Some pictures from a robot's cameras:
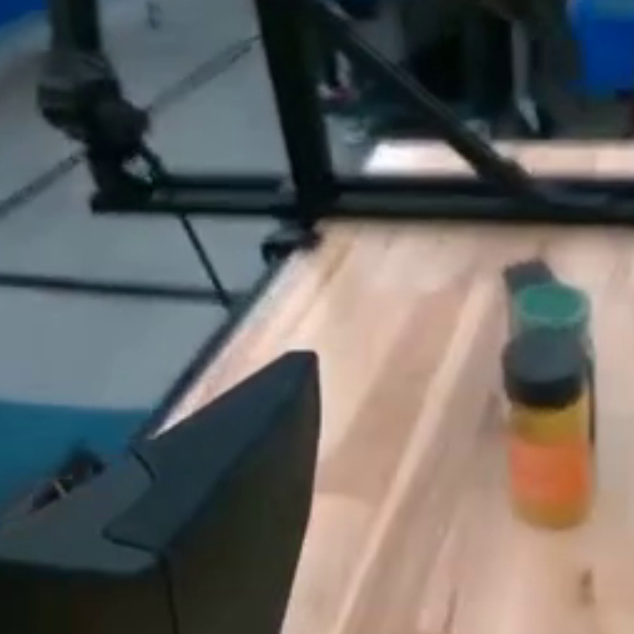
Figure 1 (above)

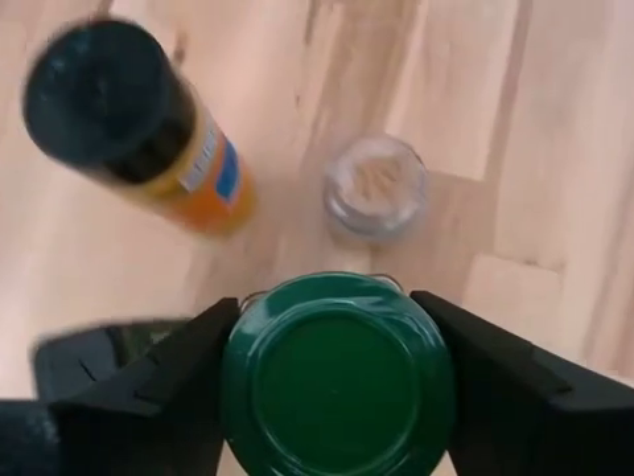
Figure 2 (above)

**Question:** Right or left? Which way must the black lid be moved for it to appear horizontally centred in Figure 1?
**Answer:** left

